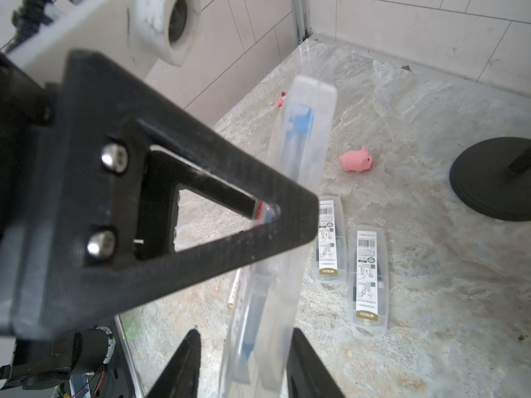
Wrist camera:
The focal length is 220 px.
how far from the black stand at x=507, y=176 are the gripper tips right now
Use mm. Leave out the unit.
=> 399
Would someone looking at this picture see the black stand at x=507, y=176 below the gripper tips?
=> no
